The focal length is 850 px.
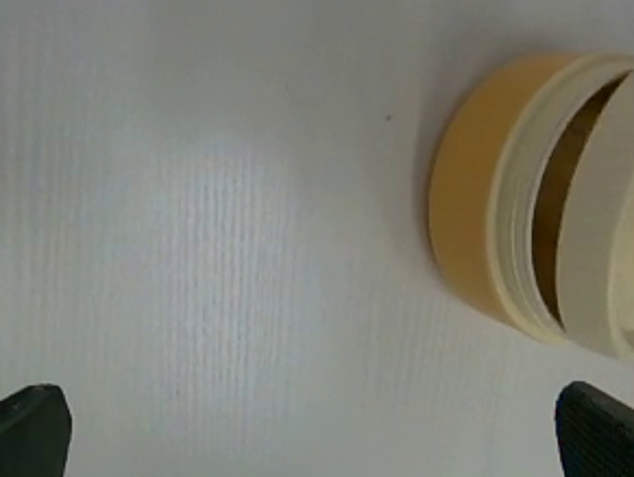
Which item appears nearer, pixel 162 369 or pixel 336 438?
pixel 162 369

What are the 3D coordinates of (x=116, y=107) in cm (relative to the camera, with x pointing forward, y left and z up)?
(26.7, 6.3, 4.0)

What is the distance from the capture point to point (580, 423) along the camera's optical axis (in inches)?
5.38

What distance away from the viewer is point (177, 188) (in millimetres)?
284

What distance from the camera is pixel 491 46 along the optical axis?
1.140 ft

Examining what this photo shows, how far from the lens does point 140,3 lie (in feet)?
0.869

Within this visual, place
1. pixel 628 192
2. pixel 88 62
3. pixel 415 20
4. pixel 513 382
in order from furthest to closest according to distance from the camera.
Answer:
pixel 513 382
pixel 415 20
pixel 628 192
pixel 88 62

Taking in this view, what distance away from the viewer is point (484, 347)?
383 millimetres

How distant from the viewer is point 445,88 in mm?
339

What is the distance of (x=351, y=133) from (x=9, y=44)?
12.6 centimetres

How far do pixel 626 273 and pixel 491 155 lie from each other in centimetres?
6.4

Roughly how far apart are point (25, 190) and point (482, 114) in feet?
0.556

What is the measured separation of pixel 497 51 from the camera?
1.149 ft

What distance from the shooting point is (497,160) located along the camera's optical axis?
0.310 meters

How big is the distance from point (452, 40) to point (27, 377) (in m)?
0.201

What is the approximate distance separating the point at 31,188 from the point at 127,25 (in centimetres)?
5.8

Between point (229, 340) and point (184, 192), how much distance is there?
0.191 ft

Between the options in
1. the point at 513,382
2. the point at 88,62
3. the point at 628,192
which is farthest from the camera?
the point at 513,382

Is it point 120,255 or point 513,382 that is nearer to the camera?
point 120,255

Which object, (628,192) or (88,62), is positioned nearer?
(88,62)

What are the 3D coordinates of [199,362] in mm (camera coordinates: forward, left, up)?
(303, 42, -45)

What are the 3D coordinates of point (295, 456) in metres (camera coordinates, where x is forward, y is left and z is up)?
(0.336, 0.009, -0.087)

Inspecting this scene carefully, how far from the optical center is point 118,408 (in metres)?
0.288
